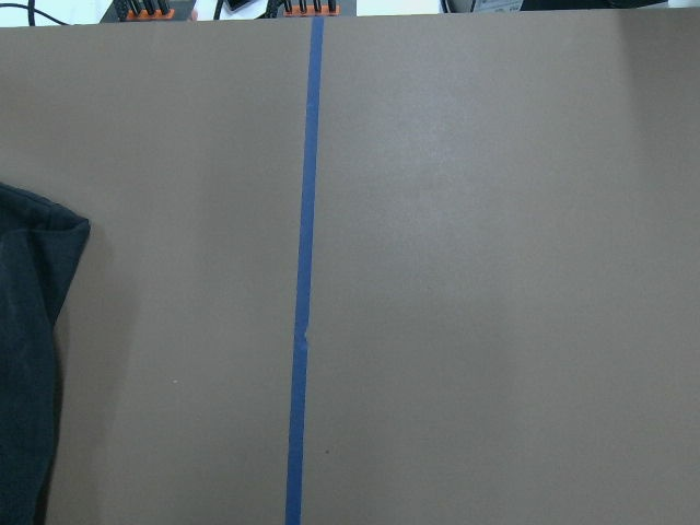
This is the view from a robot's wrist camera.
[INFO] 3D distance between pixel x=545, y=198 and pixel x=389, y=329: 152 mm.
[INFO] lens-to-pixel x=389, y=329 distance: 354 mm.
[INFO] pixel x=639, y=114 depth estimate: 390 mm.
[INFO] pixel x=381, y=232 depth (from camera): 375 mm.
[INFO] pixel x=545, y=198 depth (from camera): 375 mm.
[INFO] pixel x=639, y=114 ↔ pixel x=209, y=213 distance: 340 mm.
[INFO] range to pixel x=209, y=213: 386 mm.
